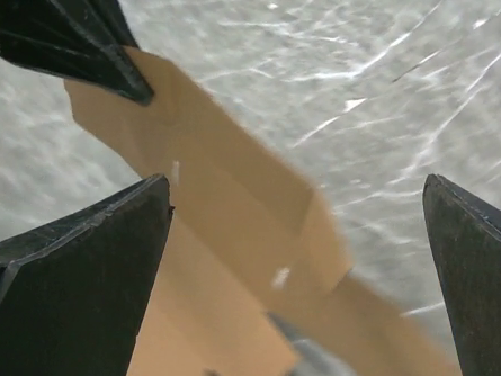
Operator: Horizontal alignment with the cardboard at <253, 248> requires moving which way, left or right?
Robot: Left.
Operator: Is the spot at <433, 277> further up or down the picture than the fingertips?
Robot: Down.
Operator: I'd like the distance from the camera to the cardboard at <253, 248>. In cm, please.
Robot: 30.1 cm.
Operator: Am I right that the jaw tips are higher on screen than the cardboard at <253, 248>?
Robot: Yes.
